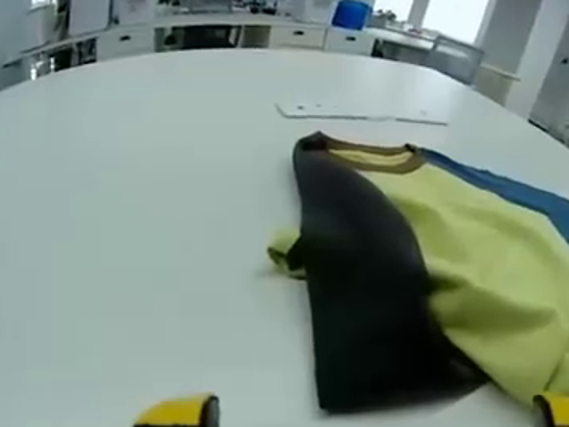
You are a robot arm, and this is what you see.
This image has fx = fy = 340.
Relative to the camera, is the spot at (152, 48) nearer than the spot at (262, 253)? no
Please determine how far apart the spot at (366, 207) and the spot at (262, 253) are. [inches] ~3.1 inches
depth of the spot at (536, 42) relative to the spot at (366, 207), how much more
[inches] ~113.1 inches
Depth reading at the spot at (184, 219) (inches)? ~10.3 inches
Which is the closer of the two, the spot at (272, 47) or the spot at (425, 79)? the spot at (425, 79)
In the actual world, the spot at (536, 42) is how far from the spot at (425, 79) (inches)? ~157.0 inches
